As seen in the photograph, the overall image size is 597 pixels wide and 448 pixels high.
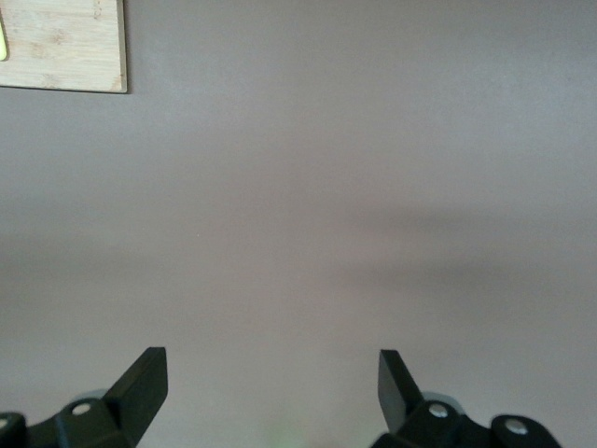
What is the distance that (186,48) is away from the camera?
50.0cm

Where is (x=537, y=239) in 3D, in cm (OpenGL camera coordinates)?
(37.3, -2.2, -56.4)

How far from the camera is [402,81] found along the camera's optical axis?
1.666ft

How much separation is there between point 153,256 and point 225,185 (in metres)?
0.167

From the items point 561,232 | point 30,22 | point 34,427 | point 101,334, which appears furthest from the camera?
point 101,334

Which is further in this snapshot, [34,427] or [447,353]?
[447,353]

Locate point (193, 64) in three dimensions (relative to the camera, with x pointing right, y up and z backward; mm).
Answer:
(-151, 226, -505)

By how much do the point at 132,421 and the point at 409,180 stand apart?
19.50 inches

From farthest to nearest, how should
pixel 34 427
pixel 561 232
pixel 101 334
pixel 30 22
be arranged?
pixel 101 334 > pixel 561 232 > pixel 30 22 > pixel 34 427

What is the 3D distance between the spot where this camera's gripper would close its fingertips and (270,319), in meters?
0.452

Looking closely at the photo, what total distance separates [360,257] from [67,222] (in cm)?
46.6

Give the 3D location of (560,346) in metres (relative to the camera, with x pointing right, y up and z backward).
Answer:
(0.443, -0.207, -0.611)

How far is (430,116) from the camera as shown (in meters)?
0.519

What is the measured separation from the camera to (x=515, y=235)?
1.847 feet

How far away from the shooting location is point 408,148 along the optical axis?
0.531 m

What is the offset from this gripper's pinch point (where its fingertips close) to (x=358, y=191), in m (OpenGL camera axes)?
(0.098, 0.111, -0.384)

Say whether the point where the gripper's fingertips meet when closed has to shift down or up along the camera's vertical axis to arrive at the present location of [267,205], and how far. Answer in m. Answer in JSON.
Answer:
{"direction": "up", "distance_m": 0.090}

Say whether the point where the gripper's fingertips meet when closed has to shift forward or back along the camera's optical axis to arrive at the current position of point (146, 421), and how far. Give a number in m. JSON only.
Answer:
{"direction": "back", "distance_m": 0.035}

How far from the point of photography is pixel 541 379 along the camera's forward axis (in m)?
0.627

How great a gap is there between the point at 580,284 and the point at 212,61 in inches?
26.39

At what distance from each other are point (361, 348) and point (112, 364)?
436mm

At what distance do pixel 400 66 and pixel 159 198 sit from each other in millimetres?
403

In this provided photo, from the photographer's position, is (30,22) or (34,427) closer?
(34,427)

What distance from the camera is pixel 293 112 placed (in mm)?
520

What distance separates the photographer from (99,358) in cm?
62.6

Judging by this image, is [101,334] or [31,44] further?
[101,334]

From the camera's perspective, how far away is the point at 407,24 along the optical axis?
489 mm
